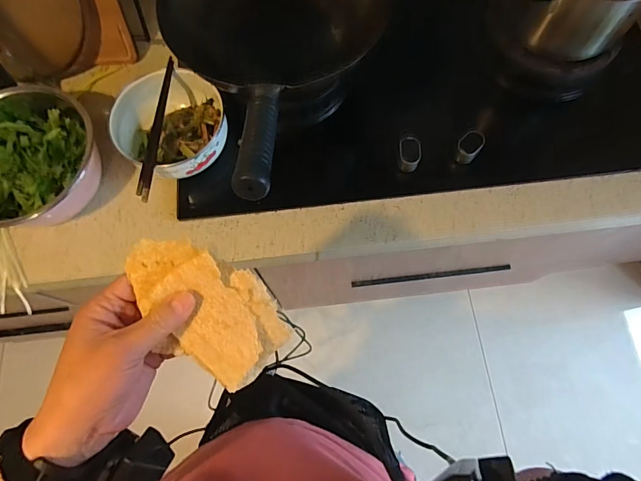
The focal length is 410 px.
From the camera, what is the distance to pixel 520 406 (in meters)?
1.267

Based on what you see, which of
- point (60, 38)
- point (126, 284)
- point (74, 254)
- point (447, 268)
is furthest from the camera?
point (447, 268)

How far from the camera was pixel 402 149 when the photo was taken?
2.118 feet

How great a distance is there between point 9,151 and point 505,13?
815 mm

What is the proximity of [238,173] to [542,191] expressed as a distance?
1.666ft

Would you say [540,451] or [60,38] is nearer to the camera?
[60,38]

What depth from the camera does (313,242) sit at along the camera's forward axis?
0.639 m

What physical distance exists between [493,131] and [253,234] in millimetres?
568

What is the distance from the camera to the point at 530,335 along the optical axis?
1317 millimetres

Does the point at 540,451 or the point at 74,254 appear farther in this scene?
the point at 540,451

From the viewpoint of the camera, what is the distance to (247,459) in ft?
1.150

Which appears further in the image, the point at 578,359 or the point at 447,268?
the point at 578,359

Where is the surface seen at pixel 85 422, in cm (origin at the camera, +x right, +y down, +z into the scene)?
(-15.2, 11.8, 26.2)

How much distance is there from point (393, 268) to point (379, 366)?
517 millimetres

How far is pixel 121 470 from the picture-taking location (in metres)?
0.282

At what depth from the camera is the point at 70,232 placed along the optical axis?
64.5cm

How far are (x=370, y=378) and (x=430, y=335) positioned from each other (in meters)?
0.239

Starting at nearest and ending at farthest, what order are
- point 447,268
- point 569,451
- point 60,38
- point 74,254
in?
point 74,254
point 60,38
point 447,268
point 569,451

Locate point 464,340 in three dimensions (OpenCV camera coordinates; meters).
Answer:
(0.470, 0.328, 1.331)

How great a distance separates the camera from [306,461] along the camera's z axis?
1.110ft

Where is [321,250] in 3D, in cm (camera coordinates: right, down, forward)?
(0.2, 1.6, 63.8)

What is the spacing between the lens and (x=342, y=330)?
136.2 centimetres

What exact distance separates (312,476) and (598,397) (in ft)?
4.296
